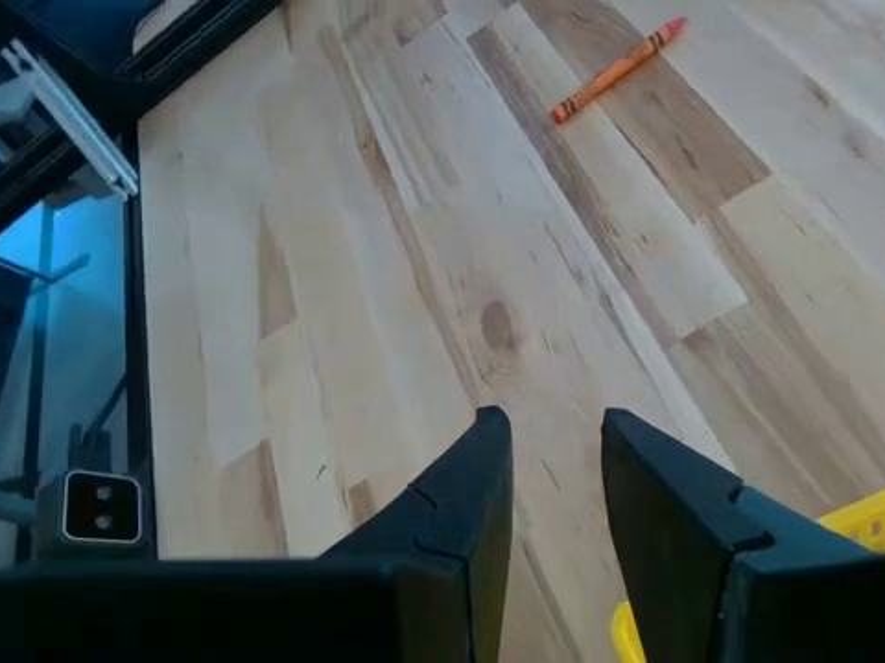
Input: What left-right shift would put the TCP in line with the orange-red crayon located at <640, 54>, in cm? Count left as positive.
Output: -6.5
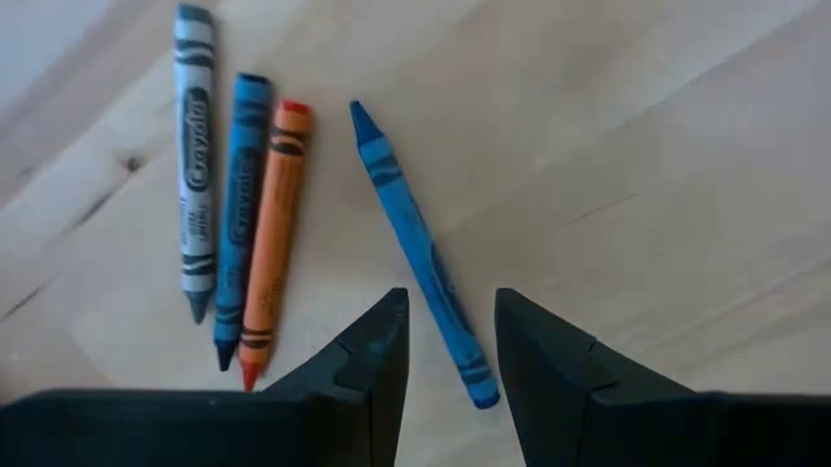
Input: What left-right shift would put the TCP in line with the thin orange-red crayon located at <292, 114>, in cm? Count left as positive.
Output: +4.4
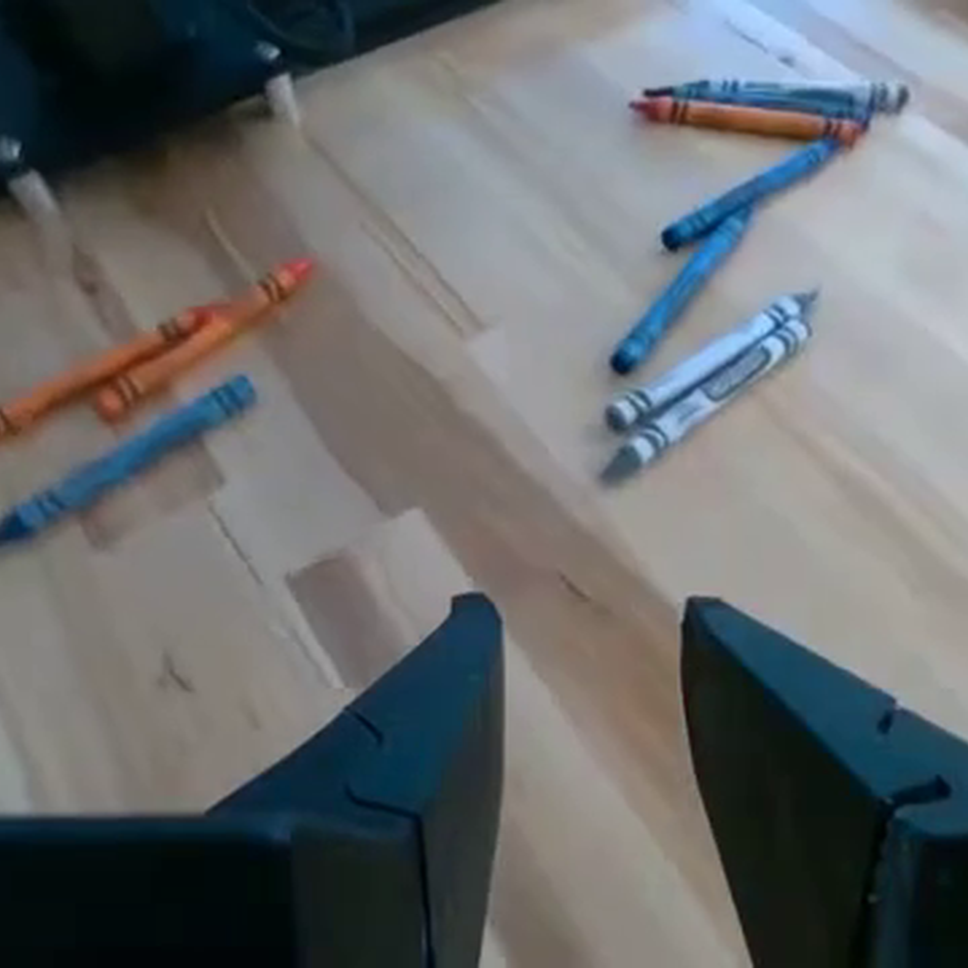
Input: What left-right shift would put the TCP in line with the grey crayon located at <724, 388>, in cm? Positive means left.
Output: -5.3
